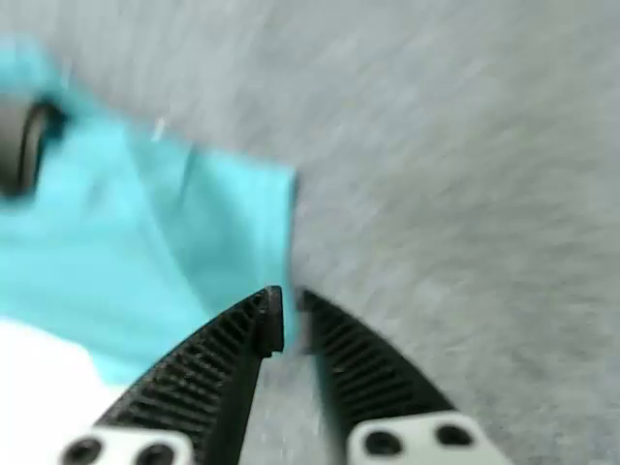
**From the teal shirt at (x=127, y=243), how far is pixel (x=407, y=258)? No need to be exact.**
14 cm

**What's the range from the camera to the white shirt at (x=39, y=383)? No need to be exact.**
23 cm

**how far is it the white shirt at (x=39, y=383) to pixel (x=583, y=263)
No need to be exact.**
29 cm

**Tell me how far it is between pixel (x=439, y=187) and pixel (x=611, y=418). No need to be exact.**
15 cm

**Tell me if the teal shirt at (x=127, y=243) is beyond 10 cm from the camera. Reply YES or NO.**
YES

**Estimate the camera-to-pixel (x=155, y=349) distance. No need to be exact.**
21 cm

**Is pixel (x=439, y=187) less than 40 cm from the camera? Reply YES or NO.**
YES

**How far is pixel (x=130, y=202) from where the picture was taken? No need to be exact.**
23 cm

